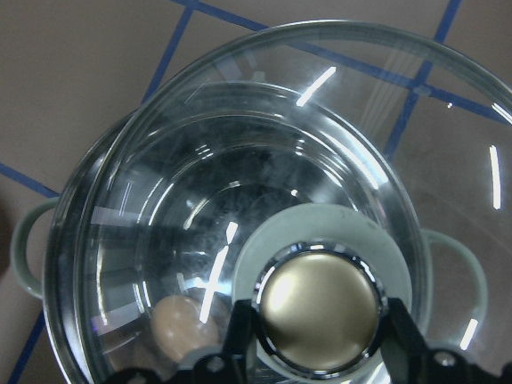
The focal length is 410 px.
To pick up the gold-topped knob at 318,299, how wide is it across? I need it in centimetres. Roughly 4.0 cm.
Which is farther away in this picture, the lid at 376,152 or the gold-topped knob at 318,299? The lid.
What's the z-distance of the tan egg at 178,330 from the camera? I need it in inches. Roughly 9.1 in.
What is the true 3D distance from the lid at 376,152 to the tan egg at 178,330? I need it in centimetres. Roughly 15.1 cm.
